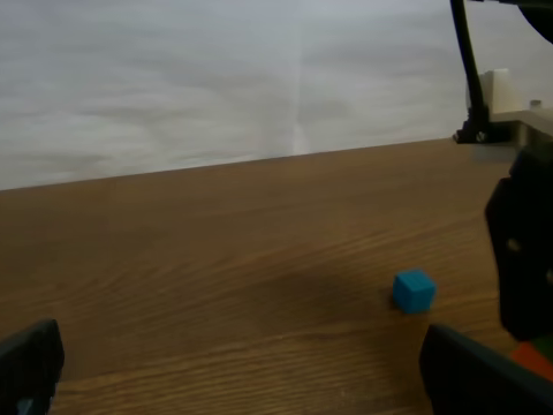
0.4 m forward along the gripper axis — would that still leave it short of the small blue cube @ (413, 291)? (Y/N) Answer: N.
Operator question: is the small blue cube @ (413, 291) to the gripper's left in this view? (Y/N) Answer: N.
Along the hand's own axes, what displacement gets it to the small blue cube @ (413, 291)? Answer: 0.143 m right; 0.139 m down; 0.201 m forward.
